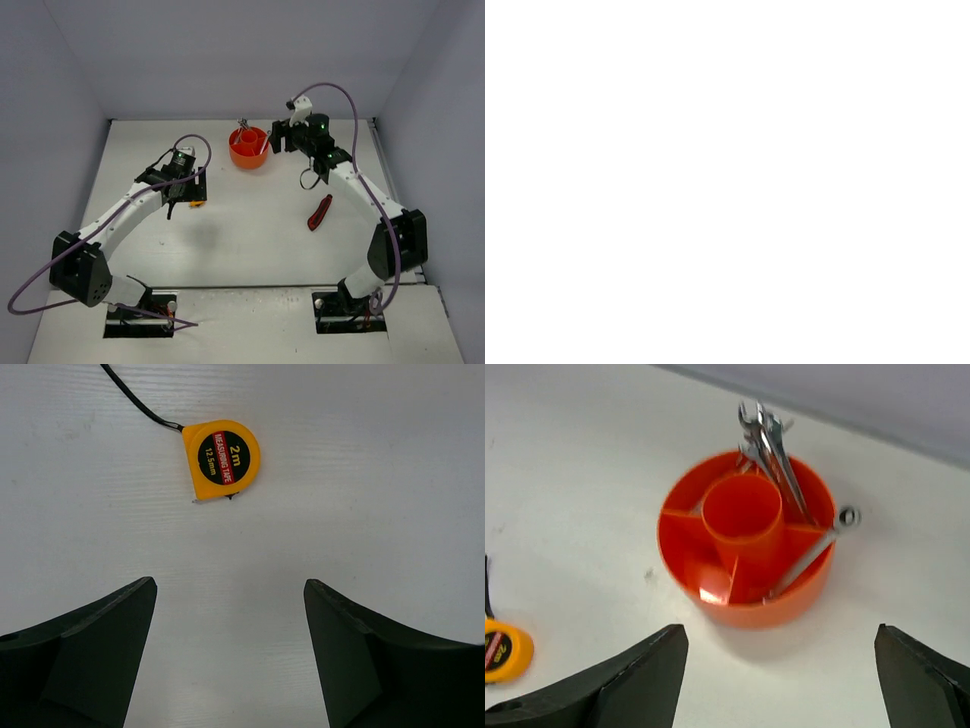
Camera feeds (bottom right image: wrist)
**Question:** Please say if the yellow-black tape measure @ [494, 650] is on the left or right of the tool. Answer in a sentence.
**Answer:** Relative to my fingers, the yellow-black tape measure @ [494, 650] is on my left.

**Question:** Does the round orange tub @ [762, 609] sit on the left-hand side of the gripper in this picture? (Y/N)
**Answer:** Y

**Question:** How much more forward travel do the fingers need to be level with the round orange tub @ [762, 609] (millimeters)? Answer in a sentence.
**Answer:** Measured along the approach axis, the fingertips are short of the round orange tub @ [762, 609] by 103 mm.

